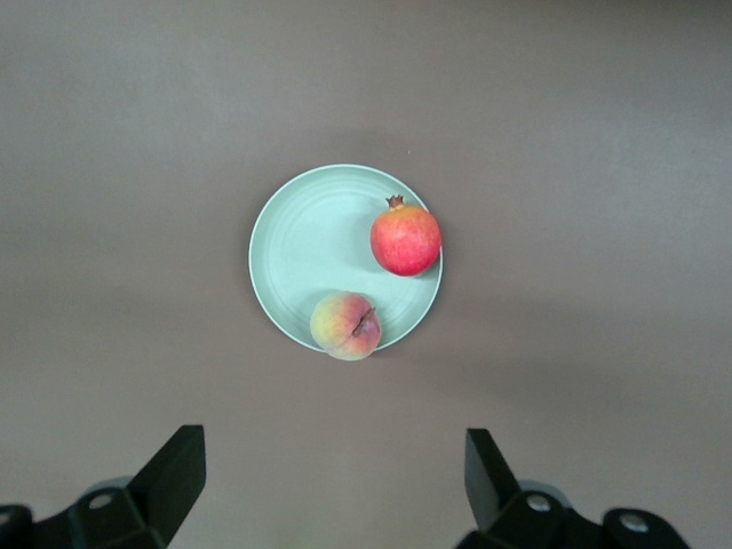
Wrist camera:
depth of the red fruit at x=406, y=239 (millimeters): 456
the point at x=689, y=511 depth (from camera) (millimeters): 596
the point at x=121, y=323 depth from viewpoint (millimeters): 564
